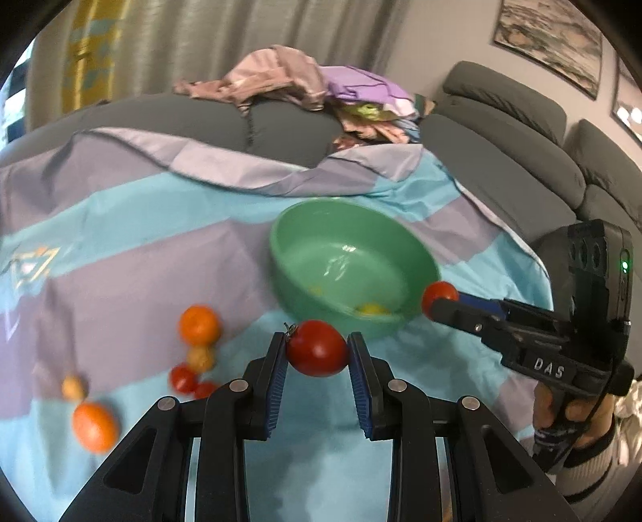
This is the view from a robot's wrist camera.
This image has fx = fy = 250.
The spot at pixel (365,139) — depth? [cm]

66.5 cm

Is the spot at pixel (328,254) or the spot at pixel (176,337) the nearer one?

The spot at pixel (176,337)

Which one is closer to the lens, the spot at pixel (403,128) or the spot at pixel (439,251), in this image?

The spot at pixel (439,251)

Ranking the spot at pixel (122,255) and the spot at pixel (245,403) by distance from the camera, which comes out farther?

The spot at pixel (122,255)

